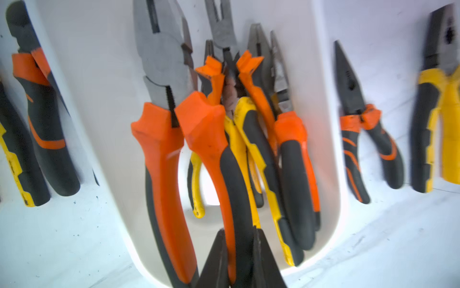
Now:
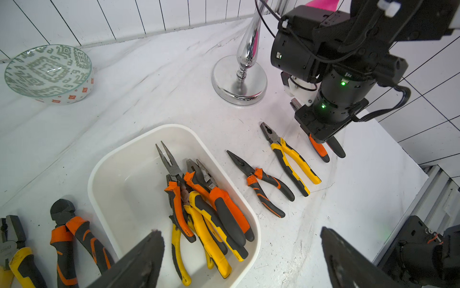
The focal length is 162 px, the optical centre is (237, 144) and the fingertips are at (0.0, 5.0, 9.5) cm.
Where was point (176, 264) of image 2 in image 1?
[190, 188]
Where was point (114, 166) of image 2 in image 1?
out of view
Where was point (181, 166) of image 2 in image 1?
[240, 34]
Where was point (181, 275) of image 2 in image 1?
[194, 205]
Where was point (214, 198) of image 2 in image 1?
[283, 137]
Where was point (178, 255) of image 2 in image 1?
[195, 181]
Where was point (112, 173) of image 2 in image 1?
out of view
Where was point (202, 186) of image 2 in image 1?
[265, 95]
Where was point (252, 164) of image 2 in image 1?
[365, 93]
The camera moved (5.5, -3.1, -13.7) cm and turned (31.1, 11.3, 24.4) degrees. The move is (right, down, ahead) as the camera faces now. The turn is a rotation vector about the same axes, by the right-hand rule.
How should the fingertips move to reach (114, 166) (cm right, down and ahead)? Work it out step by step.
Match in image 1: out of view, so can't triangulate
Depth ≈ 24.8 cm
Right of the camera ≈ -19.1 cm
Down from the camera ≈ 3.2 cm
Offset = (right, down, depth) - fingertips = (-19.1, 3.2, 24.8) - (0.0, 5.0, 9.5) = (-19.1, -1.8, 15.3) cm
Would closing now pinch that exact spot? no
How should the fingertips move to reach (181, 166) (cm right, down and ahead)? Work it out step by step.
Match in image 1: (240, 34)
Lens distortion: small, but non-square pixels can throw off triangulation
Depth ≈ 30.4 cm
Right of the camera ≈ -10.6 cm
Down from the camera ≈ 4.0 cm
Offset = (right, down, depth) - fingertips = (-10.6, 4.0, 30.4) - (0.0, 5.0, 9.5) = (-10.6, -1.0, 20.9) cm
Would closing now pinch that exact spot? no
